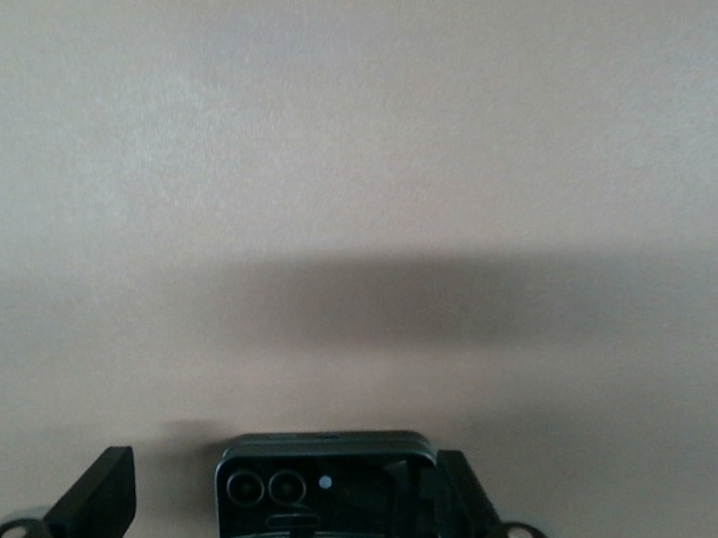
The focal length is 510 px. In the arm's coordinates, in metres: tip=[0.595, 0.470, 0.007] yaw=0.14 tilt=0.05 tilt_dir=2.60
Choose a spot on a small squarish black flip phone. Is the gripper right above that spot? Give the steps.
Small squarish black flip phone: pixel (329, 512)
Spot straight below the gripper: (290, 463)
Offset right in the picture ≈ 0.012 m
Offset up in the picture ≈ -0.016 m
Picture right, in the arm's axes = (cos(yaw), sin(yaw)) = (cos(0.14), sin(0.14)) = (0.990, 0.140)
Picture up, in the arm's axes = (-sin(yaw), cos(yaw)) = (-0.140, 0.990)
Move = offset right × picture right + offset up × picture up = 0.012 × (0.990, 0.140) + (-0.016) × (-0.140, 0.990) = (0.014, -0.014) m
New position = tip + move = (0.595, 0.470) + (0.014, -0.014) = (0.609, 0.456) m
Distance to move = √(0.014² + (-0.014)²) = 0.01980 m
Lined up (within 0.02 m)? 0.01980 < 0.02, so yes
